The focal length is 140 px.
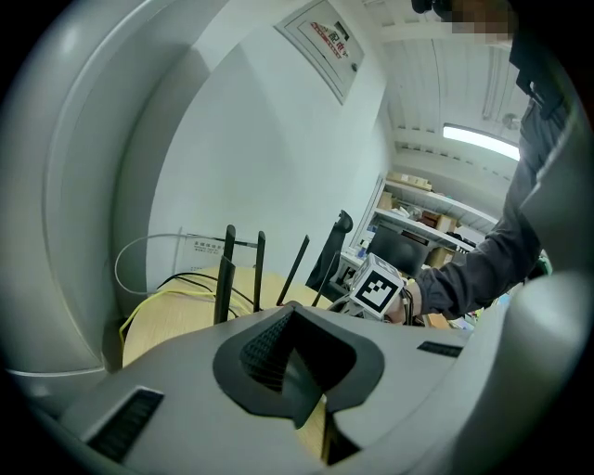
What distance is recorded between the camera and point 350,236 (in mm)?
1833

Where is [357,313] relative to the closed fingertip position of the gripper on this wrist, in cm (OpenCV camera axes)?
(9.9, 8.1, 9.9)

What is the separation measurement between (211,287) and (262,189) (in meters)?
0.36

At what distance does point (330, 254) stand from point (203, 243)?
98.4 centimetres

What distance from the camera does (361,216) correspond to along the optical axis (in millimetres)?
1849

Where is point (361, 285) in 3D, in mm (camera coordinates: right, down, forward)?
(105, 80, 202)

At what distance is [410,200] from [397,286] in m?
2.36

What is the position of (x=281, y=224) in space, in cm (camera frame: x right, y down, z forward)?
(-6.0, -4.3, 61.9)

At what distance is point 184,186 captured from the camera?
0.32 m

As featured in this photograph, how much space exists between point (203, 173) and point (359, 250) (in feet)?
5.66

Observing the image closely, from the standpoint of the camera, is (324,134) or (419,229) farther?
(419,229)

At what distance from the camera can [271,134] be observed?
41.8 centimetres

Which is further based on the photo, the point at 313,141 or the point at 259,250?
the point at 313,141

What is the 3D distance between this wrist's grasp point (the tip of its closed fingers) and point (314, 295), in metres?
0.46

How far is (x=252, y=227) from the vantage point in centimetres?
52.6

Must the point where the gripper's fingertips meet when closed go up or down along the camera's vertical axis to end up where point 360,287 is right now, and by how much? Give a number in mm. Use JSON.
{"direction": "down", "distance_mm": 30}

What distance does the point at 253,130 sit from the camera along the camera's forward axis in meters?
0.38

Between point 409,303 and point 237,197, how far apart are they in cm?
53.0

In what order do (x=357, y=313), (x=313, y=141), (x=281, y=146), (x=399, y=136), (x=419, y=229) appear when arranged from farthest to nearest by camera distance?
1. (x=399, y=136)
2. (x=419, y=229)
3. (x=313, y=141)
4. (x=281, y=146)
5. (x=357, y=313)

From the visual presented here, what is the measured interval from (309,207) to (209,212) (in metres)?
0.46

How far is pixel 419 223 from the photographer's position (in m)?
1.43

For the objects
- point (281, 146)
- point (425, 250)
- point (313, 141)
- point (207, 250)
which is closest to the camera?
point (207, 250)

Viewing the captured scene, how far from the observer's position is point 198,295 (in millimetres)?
279

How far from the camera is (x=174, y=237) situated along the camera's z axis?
13.58 inches

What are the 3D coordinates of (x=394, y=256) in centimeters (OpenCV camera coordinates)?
(114.0, 25.1, 139.0)

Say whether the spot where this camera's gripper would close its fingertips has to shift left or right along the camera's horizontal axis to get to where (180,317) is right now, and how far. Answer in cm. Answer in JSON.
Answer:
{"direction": "left", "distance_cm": 23.3}

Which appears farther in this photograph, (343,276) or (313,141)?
(343,276)
